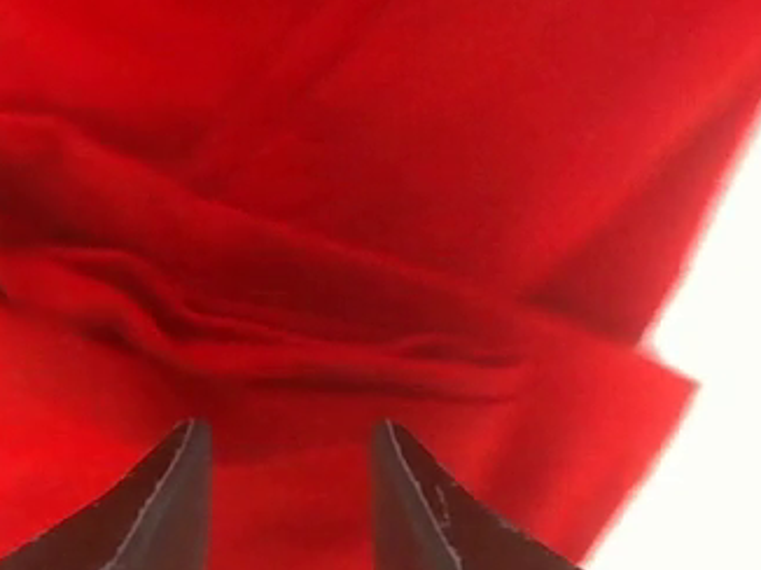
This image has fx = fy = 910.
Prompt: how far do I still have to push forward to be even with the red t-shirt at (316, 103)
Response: 2.5 in

